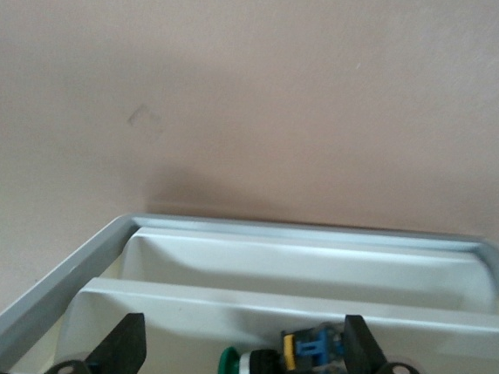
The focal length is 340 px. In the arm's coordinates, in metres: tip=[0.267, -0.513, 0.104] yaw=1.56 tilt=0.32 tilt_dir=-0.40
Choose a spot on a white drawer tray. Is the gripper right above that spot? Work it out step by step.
White drawer tray: at (272, 268)
Going straight down, the gripper lands at: (251, 307)
Gap right in the image ~ 0.004 m
Gap up in the image ~ -0.018 m (measured in the arm's xy plane; from this camera angle, the point appears above the landing spot)
Image right, in the arm's axes = (cos(yaw), sin(yaw)) = (cos(1.56), sin(1.56)) = (0.011, 1.000)
Image up, in the arm's axes = (-sin(yaw), cos(yaw)) = (-1.000, 0.011)
Move = gap right * image right + gap up * image up = 0.004 * (0.011, 1.000) + (-0.018) * (-1.000, 0.011) = (0.018, 0.004) m
Target = tip + move = (0.267, -0.513) + (0.018, 0.004) = (0.285, -0.509) m
Length of the move = sqrt(0.018**2 + 0.004**2) = 0.018 m
Lined up (within 0.02 m)? 0.018 < 0.02, so yes
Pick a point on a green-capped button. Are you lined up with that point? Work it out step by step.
Green-capped button: at (235, 372)
Going straight down, the gripper lands at: (251, 307)
Gap right in the image ~ -0.008 m
Gap up in the image ~ -0.033 m
Image right, in the arm's axes = (cos(yaw), sin(yaw)) = (cos(1.56), sin(1.56)) = (0.011, 1.000)
Image up, in the arm's axes = (-sin(yaw), cos(yaw)) = (-1.000, 0.011)
Move = gap right * image right + gap up * image up = -0.008 * (0.011, 1.000) + (-0.033) * (-1.000, 0.011) = (0.033, -0.008) m
Target = tip + move = (0.267, -0.513) + (0.033, -0.008) = (0.300, -0.521) m
Length of the move = sqrt(0.033**2 + (-0.008)**2) = 0.034 m
Lined up (within 0.02 m)? 0.034 >= 0.02, so no
